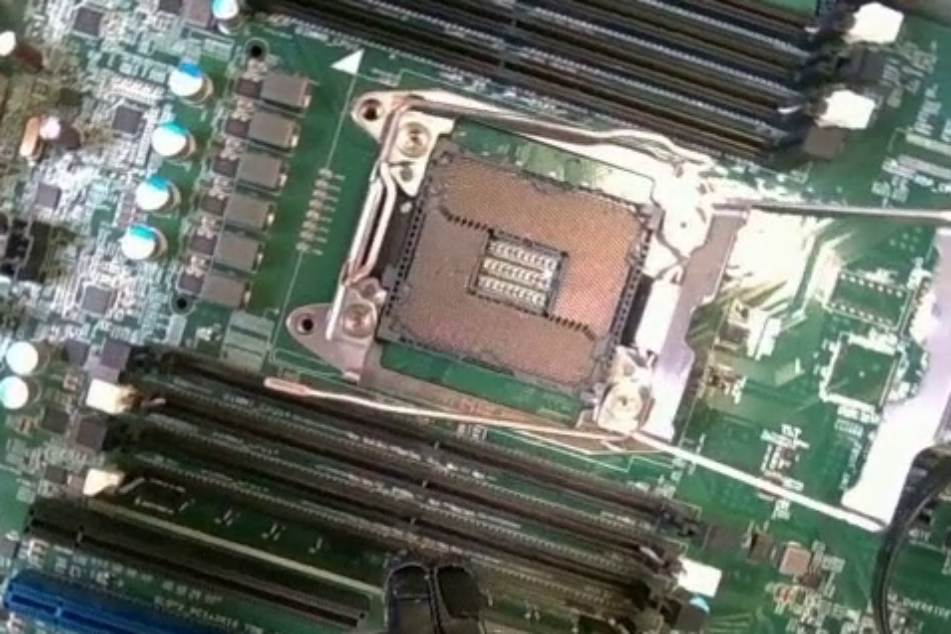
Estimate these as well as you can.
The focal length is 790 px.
the square socket width ... 5.8 cm.
